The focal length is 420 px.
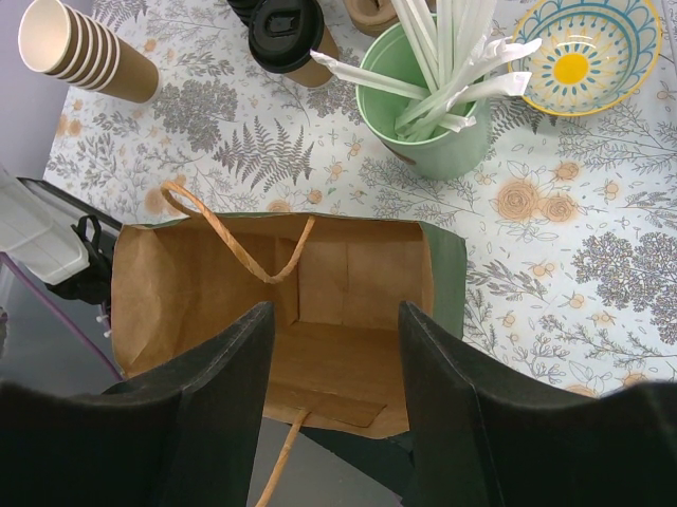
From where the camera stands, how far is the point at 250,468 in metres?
0.110

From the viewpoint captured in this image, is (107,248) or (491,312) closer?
(491,312)

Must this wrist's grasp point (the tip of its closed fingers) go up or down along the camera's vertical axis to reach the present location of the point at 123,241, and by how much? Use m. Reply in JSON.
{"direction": "up", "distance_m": 0.031}

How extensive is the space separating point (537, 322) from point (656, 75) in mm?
267

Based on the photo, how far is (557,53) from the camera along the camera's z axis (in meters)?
0.420

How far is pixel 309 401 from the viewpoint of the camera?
25.4cm

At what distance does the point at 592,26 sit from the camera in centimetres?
40.1

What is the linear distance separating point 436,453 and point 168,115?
64.8cm

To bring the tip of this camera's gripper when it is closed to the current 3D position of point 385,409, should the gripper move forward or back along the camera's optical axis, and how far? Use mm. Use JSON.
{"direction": "forward", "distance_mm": 96}

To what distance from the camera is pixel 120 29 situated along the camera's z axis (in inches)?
25.79

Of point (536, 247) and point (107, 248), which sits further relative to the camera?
point (107, 248)

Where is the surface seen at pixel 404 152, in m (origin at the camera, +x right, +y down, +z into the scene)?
(0.057, -0.092, 0.361)

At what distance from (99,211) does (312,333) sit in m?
0.443

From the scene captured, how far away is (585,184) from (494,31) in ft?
0.639

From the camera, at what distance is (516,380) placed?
0.079 m

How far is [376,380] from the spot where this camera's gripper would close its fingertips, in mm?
168

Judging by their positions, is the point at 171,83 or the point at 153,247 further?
the point at 171,83

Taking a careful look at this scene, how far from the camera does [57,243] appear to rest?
1.499ft

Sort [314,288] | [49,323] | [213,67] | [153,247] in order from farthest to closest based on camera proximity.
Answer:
[49,323], [213,67], [314,288], [153,247]

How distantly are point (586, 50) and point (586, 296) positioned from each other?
24.7cm

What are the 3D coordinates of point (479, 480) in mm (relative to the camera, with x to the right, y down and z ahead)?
(22, 35, 65)

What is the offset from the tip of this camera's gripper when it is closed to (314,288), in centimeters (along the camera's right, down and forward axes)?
(-2.9, 2.0, 37.7)

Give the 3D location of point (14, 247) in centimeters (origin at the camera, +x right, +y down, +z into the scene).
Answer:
(-33.3, -1.1, 42.1)

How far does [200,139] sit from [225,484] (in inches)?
22.85

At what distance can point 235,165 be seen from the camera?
1.882 feet

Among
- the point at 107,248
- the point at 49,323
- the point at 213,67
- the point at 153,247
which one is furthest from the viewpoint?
the point at 49,323

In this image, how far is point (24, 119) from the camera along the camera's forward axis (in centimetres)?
69.7
